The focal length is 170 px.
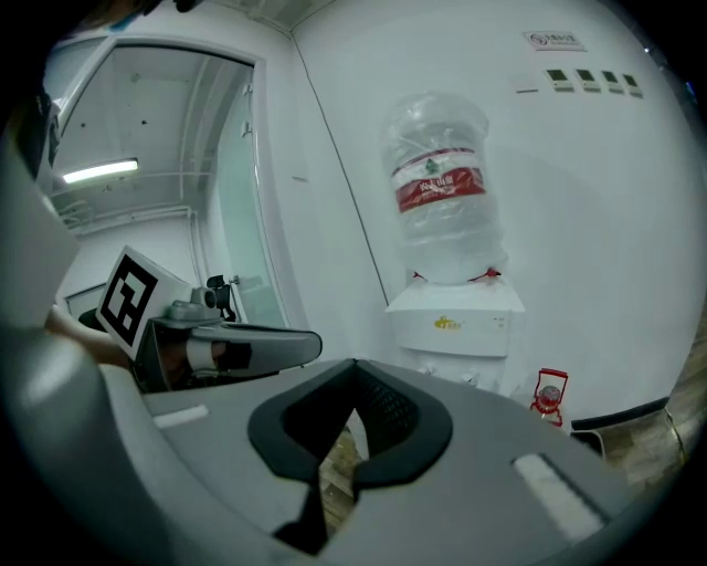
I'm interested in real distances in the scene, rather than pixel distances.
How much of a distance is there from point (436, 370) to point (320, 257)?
0.657 meters

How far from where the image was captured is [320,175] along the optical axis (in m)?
0.703

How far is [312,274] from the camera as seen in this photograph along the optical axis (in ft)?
2.463

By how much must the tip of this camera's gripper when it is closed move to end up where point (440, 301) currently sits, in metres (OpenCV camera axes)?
(0.180, -0.006, 0.218)

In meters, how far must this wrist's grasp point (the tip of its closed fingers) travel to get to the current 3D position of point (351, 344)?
0.794

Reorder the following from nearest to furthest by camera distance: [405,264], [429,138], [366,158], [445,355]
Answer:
[429,138], [445,355], [405,264], [366,158]

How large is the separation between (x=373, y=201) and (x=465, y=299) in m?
0.463

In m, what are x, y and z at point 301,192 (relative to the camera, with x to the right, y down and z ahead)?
(-0.263, -0.405, 0.719)

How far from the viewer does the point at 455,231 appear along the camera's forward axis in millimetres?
303

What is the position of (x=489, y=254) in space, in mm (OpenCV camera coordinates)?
(283, -51, 300)

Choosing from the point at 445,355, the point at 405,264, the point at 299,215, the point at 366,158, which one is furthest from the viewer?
the point at 299,215

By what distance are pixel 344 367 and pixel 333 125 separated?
2.979ft

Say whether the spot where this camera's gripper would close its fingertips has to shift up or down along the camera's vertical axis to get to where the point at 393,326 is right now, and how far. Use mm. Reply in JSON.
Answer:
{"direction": "down", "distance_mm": 59}

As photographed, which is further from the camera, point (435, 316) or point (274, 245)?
point (274, 245)

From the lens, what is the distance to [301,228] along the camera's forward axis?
71.9 centimetres

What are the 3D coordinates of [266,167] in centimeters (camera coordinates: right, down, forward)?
(-39.1, -48.2, 59.6)

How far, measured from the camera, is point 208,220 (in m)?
2.064

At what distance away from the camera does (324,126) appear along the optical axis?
24.62 inches

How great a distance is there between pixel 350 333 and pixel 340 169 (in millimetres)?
766

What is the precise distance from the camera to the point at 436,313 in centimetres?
30.6

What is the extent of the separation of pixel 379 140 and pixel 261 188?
19.97 inches

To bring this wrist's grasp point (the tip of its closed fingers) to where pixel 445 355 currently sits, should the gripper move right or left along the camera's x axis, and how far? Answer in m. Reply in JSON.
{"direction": "right", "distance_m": 0.211}

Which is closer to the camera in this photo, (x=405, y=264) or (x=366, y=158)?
(x=405, y=264)

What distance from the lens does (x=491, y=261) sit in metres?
0.304

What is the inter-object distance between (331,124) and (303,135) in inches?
8.28

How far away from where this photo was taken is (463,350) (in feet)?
0.942

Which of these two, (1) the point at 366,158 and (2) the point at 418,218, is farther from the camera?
(1) the point at 366,158
